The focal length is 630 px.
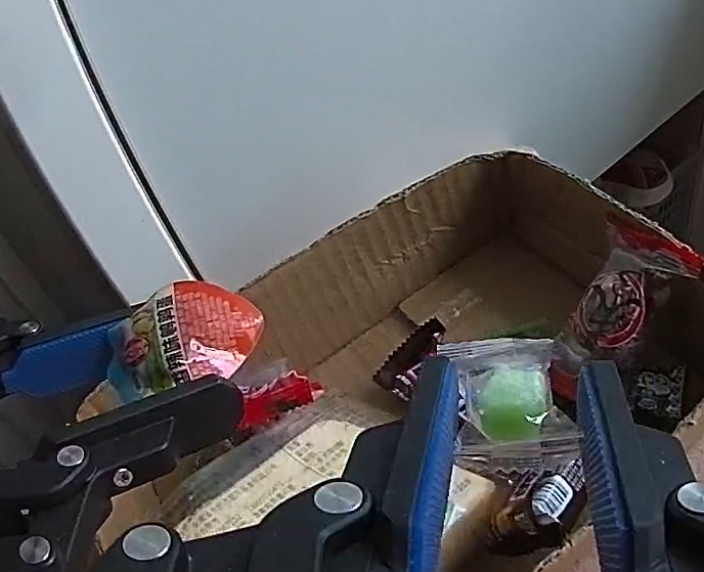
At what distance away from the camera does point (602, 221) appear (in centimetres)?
27.5

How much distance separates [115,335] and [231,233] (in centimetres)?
17.7

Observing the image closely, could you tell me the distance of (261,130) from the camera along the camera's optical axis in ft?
1.060

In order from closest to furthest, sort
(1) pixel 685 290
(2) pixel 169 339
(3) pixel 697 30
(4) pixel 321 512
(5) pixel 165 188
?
1. (4) pixel 321 512
2. (2) pixel 169 339
3. (1) pixel 685 290
4. (5) pixel 165 188
5. (3) pixel 697 30

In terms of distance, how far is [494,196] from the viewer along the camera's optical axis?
32.7 centimetres

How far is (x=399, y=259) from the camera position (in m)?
0.321

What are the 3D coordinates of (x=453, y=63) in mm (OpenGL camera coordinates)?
(61, 139, -375)

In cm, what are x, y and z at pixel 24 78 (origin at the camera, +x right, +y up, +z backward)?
(-14.2, 7.9, -22.8)

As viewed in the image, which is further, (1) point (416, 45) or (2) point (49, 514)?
(1) point (416, 45)

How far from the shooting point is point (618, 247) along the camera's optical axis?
0.867ft

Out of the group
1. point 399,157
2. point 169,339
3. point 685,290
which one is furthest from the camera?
point 399,157

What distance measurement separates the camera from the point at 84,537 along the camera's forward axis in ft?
0.380

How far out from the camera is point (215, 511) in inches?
8.06

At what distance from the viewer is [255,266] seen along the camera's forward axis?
0.367 metres

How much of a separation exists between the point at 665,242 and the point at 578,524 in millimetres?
126

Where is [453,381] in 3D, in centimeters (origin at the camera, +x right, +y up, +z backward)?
(1.8, -1.8, -11.4)

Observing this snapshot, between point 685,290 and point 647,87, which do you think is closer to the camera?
point 685,290

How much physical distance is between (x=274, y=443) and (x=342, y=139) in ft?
0.628

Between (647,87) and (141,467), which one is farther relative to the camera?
(647,87)

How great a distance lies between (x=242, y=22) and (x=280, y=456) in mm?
196

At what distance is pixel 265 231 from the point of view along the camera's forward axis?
14.15 inches

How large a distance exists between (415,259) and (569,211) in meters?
0.082

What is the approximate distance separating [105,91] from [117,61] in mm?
14
